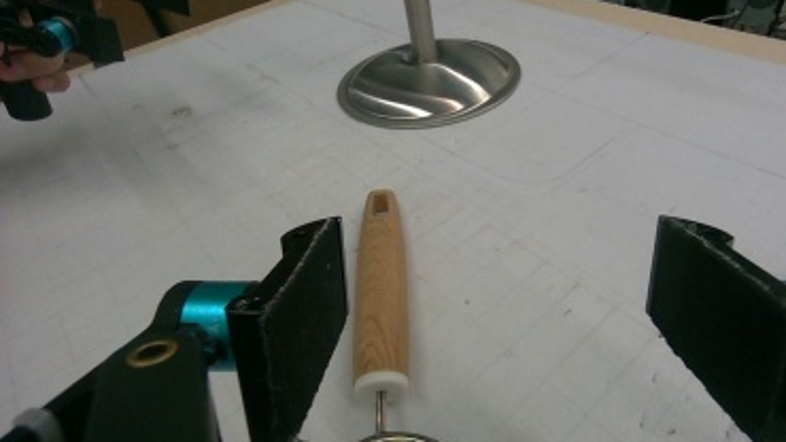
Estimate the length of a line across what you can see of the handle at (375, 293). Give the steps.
Physical size: about 2.1 cm
Opposite edges: (357, 293), (406, 293)
Size in pixels = 406 - 357 = 49 px
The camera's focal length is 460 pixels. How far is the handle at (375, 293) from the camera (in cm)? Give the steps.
Distance = focal length * physical size / size in pixels = 460 * 2.1 / 49 = 19.7 cm
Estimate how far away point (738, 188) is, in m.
0.25
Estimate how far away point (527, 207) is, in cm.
25.4
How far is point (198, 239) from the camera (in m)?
0.26
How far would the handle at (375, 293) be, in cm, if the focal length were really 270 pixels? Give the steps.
Distance = focal length * physical size / size in pixels = 270 * 2.1 / 49 = 11.6 cm
